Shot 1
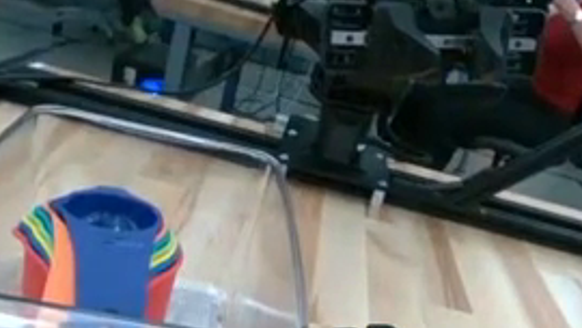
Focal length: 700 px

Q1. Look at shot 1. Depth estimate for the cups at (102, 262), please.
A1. About 0.339 meters.

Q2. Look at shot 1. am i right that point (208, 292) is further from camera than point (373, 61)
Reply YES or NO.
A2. NO.

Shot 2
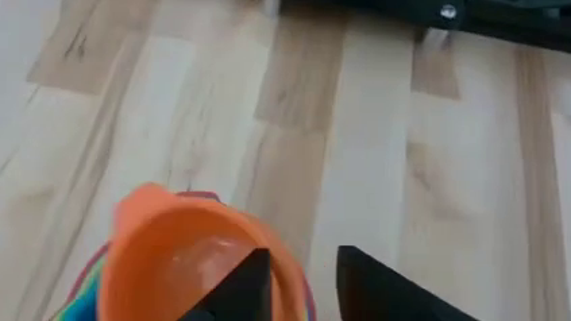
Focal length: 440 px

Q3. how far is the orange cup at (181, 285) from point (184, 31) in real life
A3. About 0.181 meters.

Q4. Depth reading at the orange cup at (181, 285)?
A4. About 0.144 meters.

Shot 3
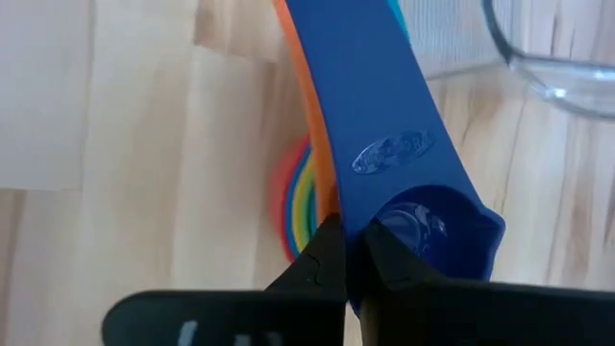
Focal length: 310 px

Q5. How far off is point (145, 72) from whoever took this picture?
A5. About 0.153 meters.

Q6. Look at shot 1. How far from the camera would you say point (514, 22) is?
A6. About 0.591 meters.

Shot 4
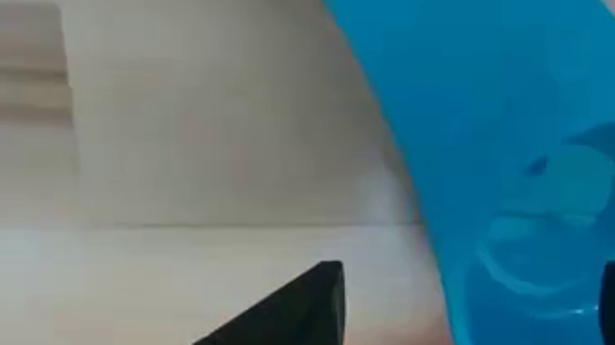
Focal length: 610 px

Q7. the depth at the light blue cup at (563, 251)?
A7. About 0.134 meters.

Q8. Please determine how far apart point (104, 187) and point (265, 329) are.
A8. About 0.062 meters.

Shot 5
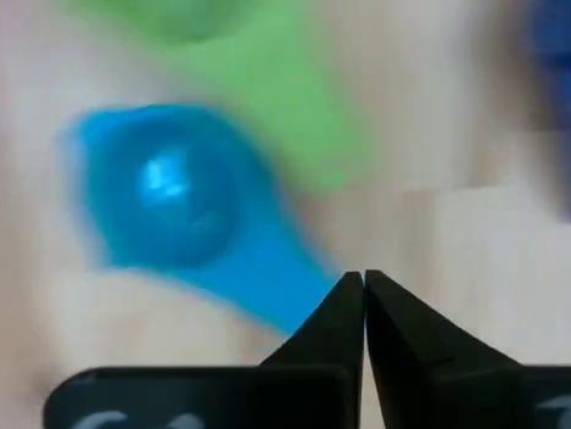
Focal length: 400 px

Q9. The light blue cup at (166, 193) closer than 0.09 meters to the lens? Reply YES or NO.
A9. NO.

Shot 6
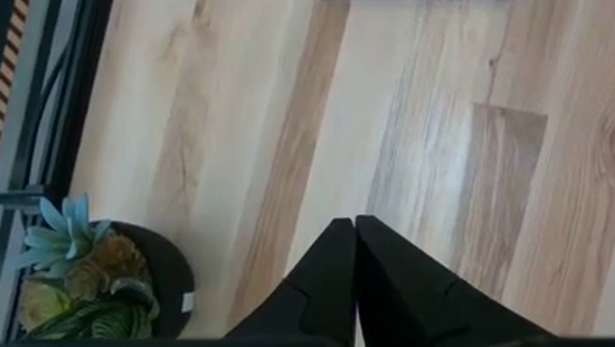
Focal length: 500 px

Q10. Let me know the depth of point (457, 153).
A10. About 0.289 meters.

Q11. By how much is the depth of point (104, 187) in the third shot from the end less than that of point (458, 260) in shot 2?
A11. 0.091 meters.

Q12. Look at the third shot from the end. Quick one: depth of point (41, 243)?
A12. About 0.130 meters.

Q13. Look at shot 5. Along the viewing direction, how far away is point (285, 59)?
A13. About 0.173 meters.

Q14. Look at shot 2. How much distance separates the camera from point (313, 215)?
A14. About 0.223 meters.

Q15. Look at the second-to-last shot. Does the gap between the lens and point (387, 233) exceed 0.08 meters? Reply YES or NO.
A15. YES.

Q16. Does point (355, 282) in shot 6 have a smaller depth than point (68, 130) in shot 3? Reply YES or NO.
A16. YES.

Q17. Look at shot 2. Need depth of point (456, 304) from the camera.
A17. About 0.208 meters.

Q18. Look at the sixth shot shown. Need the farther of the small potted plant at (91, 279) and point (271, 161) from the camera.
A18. Point (271, 161).

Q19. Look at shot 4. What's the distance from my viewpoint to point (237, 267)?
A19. About 0.134 meters.

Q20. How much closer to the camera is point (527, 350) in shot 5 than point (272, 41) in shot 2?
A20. 0.063 meters.

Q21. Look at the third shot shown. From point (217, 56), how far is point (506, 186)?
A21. About 0.219 meters.

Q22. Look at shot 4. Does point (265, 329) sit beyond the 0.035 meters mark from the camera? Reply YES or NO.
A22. YES.

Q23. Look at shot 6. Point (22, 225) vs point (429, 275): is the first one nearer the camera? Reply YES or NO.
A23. NO.

